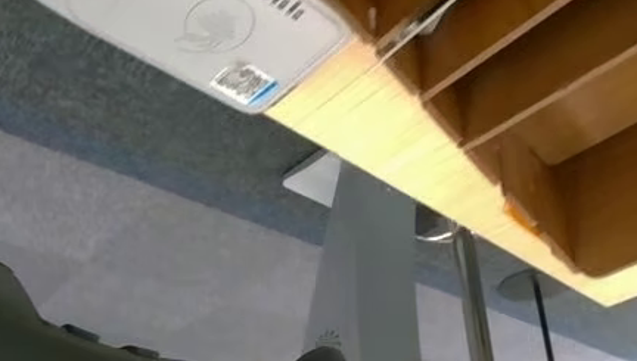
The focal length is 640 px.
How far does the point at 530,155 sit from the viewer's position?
28.8cm

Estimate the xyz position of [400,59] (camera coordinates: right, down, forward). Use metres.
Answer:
(0.031, -0.044, 0.239)

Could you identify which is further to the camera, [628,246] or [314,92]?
[314,92]

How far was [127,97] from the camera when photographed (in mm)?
1609

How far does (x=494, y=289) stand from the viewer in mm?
2509

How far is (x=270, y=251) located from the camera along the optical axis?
222.5cm

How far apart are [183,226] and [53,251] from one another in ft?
1.57

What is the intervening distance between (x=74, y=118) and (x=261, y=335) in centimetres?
147.1

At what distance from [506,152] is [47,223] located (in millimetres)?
2024

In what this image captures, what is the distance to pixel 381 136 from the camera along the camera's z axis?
1.323ft

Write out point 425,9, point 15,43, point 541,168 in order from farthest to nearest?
point 15,43 > point 541,168 > point 425,9

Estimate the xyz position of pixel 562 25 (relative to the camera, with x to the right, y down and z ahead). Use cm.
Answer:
(8.9, -5.6, 22.9)

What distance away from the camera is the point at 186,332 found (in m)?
2.80

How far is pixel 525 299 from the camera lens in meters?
2.58

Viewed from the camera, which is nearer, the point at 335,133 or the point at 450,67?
the point at 450,67

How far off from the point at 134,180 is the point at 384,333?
884 millimetres

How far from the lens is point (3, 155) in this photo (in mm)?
1800

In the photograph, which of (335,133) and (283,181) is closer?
(335,133)

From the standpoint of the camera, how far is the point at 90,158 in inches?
70.99

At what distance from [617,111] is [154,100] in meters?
1.46

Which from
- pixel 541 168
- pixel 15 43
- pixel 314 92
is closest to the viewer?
pixel 541 168

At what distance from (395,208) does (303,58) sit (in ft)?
4.54

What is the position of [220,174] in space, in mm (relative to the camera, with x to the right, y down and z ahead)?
(-271, -12, 1865)
